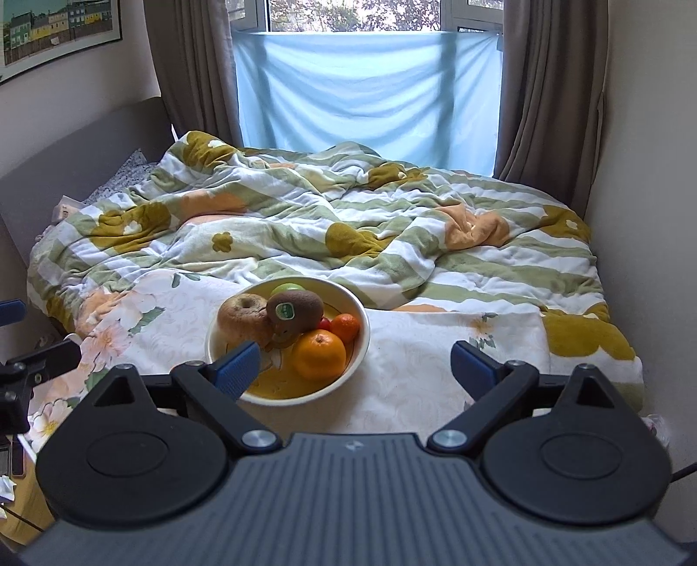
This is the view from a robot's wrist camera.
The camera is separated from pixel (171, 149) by 1.092 meters.
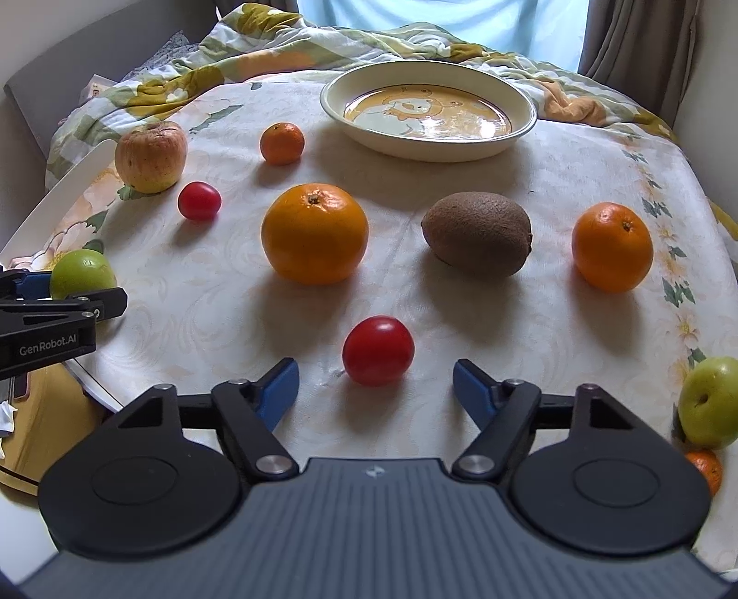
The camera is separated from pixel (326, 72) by 0.715 meters.
